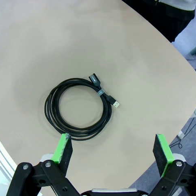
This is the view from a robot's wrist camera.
Prompt: Give me the depth of pixel (x=78, y=186).
Response: ~0.322 m

Prompt: Give me the depth of pixel (x=14, y=126).
Response: ~0.345 m

Prompt: Give me the depth of pixel (x=149, y=65).
Response: ~0.411 m

Prompt: Give me the depth of pixel (x=43, y=136).
Response: ~0.345 m

Prompt: Give me the depth of pixel (x=87, y=70).
Response: ~0.393 m

